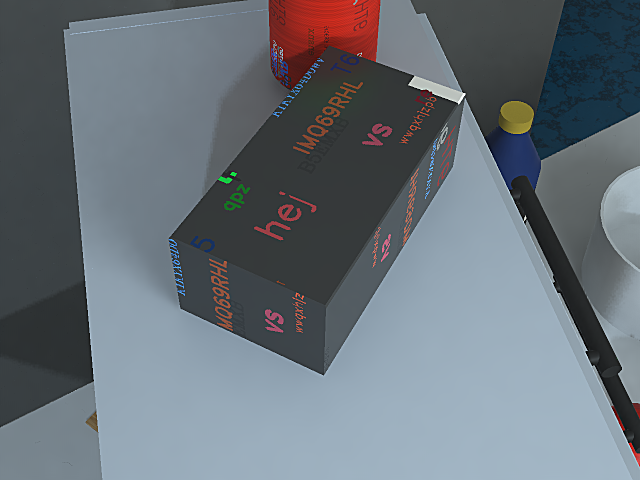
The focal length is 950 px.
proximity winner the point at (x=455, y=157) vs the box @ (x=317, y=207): The box @ (x=317, y=207).
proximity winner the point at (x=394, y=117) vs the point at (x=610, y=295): The point at (x=394, y=117).
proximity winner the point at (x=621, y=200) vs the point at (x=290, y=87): The point at (x=290, y=87).
